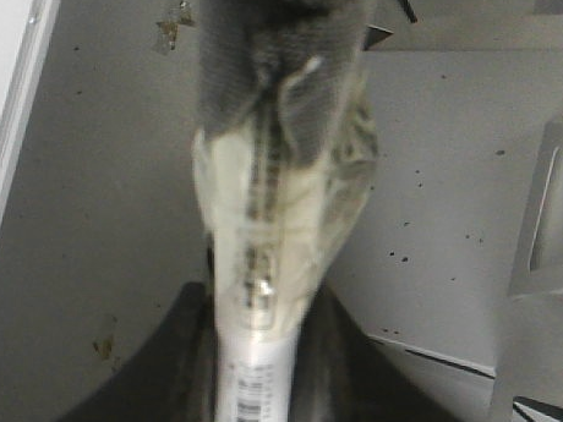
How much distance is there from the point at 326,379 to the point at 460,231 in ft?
1.764

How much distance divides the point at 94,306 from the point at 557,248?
2.307 feet

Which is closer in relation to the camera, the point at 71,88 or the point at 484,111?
the point at 484,111

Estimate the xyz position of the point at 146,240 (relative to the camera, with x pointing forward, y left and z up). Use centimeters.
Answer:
(96.8, 22.0, -4.8)

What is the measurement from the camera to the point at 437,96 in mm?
669

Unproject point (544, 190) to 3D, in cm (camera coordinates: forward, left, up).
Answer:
(51.8, -22.1, 1.8)

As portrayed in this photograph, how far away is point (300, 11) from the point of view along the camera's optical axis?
2.49 inches

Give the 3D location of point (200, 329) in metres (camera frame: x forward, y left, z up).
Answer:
(0.101, 0.014, -0.020)

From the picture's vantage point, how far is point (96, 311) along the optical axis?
95.7 cm

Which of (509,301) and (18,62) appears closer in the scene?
(18,62)

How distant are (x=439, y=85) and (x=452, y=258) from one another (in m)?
0.198

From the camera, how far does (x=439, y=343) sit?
0.596 meters

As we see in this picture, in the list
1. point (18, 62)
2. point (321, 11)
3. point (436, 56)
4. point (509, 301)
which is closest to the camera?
point (321, 11)

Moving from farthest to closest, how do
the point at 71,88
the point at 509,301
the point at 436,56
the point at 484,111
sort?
the point at 71,88, the point at 436,56, the point at 484,111, the point at 509,301

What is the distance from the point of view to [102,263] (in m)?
0.951

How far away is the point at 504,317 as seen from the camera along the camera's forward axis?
537mm

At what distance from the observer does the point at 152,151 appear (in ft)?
3.156

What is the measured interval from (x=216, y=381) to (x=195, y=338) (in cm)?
1.4

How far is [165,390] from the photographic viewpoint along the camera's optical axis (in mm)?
81

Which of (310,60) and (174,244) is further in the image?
(174,244)

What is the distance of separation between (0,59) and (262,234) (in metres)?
0.259

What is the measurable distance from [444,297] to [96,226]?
0.572m

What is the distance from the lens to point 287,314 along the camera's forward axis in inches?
3.71
